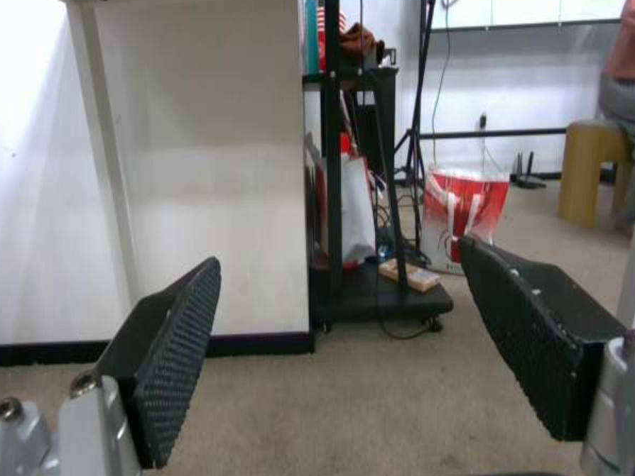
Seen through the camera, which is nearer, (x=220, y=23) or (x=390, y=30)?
(x=220, y=23)

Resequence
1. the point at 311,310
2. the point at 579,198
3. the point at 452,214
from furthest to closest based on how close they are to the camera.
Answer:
the point at 579,198, the point at 452,214, the point at 311,310

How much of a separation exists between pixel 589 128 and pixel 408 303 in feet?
4.87

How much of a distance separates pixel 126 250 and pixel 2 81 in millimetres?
428

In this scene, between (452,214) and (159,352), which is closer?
(159,352)

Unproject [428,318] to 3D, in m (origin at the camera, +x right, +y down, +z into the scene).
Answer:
(0.344, 0.187, 1.079)

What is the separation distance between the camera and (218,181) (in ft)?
2.86

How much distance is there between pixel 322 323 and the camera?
1.07 metres

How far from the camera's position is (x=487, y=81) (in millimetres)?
2886

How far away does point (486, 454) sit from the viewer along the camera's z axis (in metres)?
0.67

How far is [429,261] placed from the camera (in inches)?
55.22

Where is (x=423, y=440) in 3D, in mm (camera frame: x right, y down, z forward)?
(213, 306, 699)

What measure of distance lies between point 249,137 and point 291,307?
14.07 inches

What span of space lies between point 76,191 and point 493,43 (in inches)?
118.79

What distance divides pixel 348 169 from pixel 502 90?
7.910ft

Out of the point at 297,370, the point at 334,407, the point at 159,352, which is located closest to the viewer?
the point at 159,352

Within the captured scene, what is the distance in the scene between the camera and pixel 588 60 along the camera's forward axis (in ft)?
9.31

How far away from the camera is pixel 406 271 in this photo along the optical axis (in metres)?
1.14

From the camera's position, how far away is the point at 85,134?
84.4cm

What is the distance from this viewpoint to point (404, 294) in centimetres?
107.5

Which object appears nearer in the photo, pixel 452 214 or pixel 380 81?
pixel 380 81

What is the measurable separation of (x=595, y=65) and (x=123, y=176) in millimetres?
3499

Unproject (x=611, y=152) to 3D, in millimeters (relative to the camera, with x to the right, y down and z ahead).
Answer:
(1475, -324, 1763)
